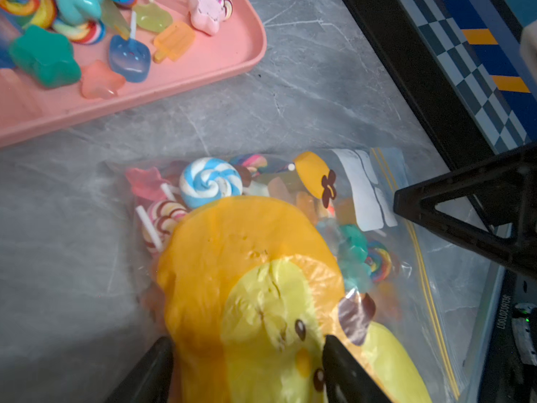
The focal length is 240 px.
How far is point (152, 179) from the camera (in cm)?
11.3
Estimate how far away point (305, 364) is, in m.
0.084
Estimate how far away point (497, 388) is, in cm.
18.5
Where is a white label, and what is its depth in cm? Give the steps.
Location: (368, 213)
Endpoints: (345, 149), (373, 229)
Apparent size = √((373 - 345)² + (229 - 149)²) = 85 px
Physical size ≈ 5.5 cm
Distance = focal length · physical size / apparent size = 240 · 5.5 / 85 = 15.5 cm
